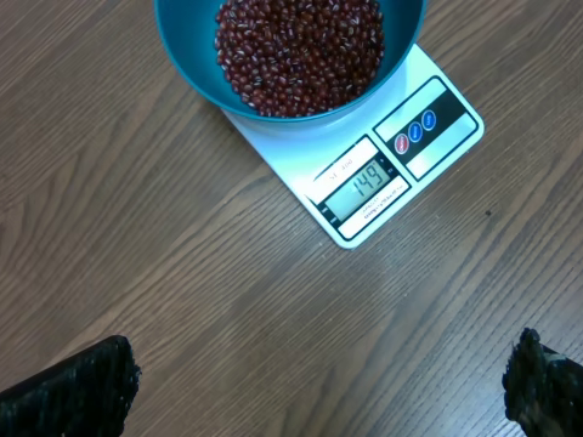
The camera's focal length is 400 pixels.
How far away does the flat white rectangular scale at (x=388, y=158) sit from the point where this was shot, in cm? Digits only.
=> 30.7
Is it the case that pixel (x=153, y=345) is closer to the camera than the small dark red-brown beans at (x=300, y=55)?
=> No.
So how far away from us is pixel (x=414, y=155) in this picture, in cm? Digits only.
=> 30.6
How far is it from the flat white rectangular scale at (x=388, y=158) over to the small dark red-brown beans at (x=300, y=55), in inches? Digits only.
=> 4.0
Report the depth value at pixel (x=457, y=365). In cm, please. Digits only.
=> 30.3
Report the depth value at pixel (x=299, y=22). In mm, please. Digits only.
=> 289
